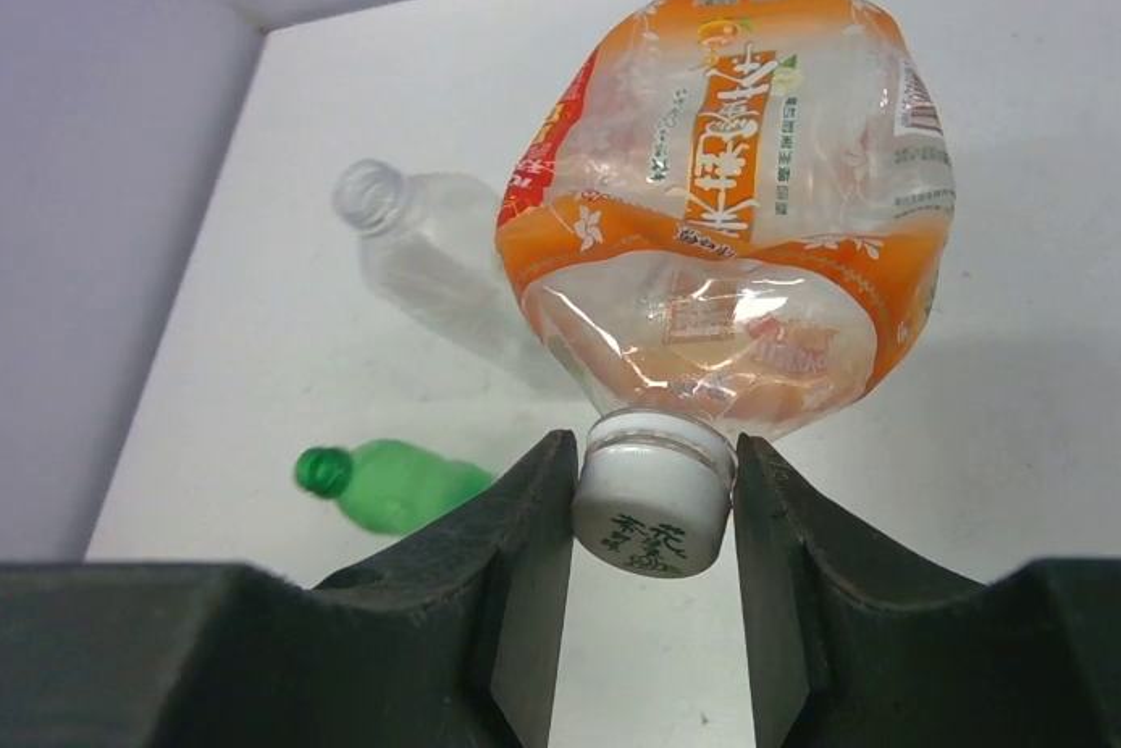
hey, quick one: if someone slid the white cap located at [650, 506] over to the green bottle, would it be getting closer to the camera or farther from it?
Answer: farther
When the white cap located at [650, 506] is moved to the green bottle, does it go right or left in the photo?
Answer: left
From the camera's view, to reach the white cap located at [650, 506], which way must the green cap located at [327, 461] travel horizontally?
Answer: right
